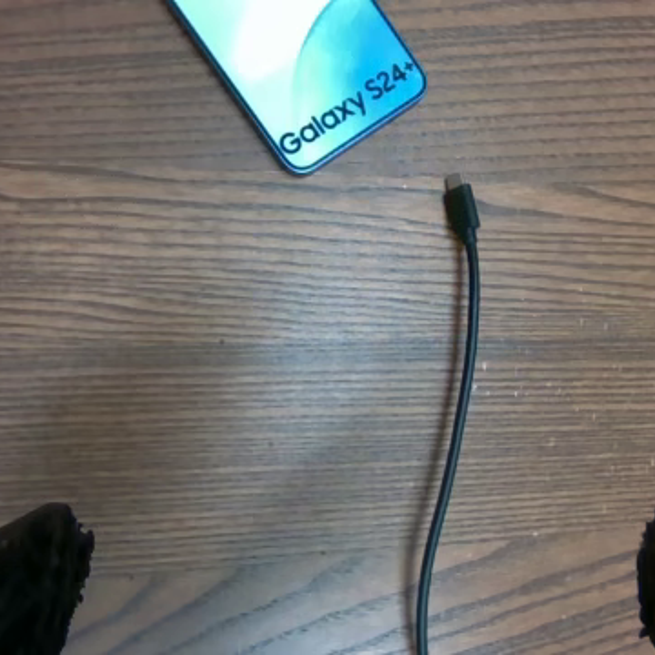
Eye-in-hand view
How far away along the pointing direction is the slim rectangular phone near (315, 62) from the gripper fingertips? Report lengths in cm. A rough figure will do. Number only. 20
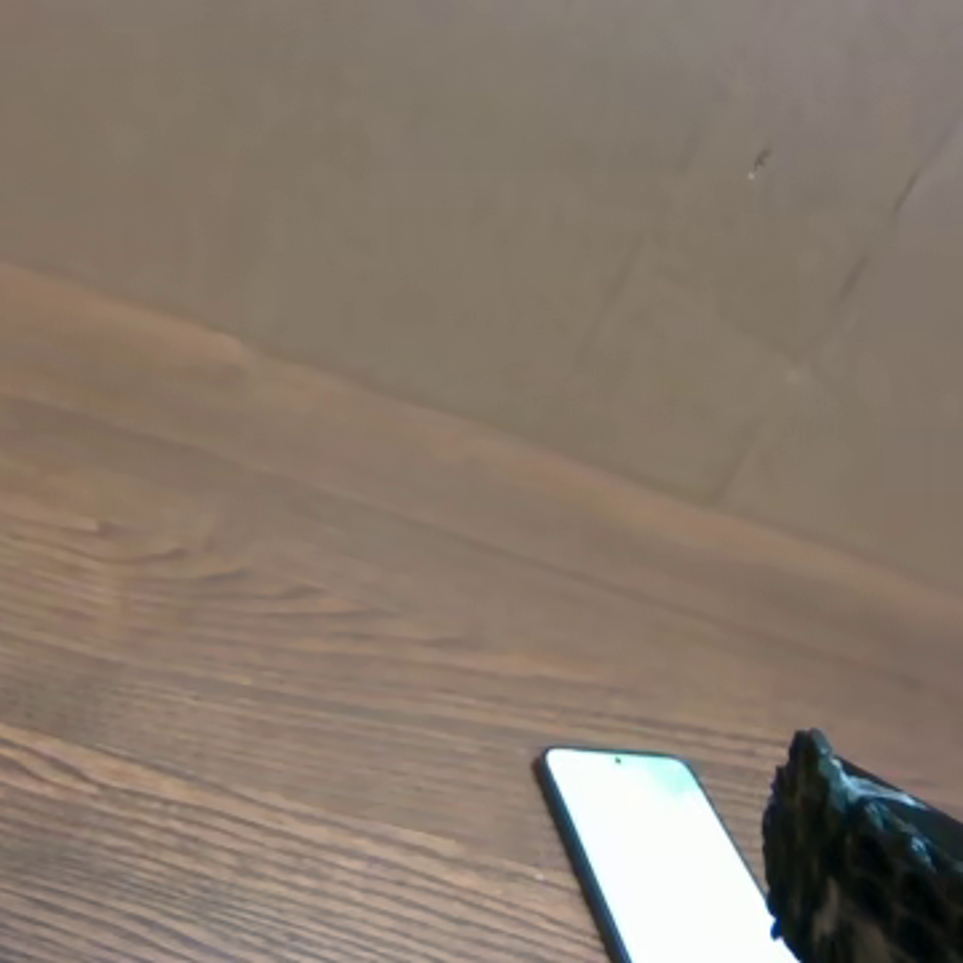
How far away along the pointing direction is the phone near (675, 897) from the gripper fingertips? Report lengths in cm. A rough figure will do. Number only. 15
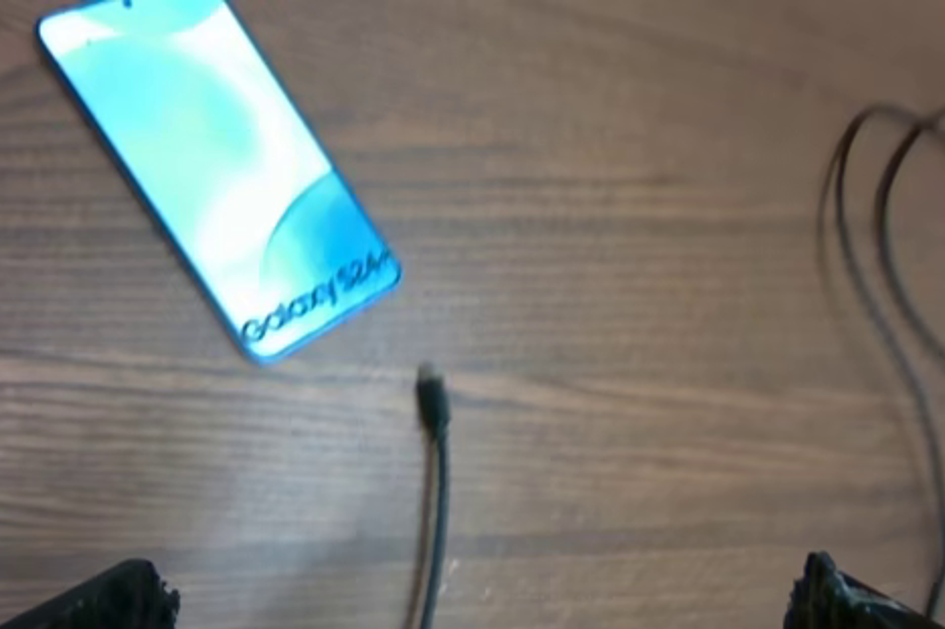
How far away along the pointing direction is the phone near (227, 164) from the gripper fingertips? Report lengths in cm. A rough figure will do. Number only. 21
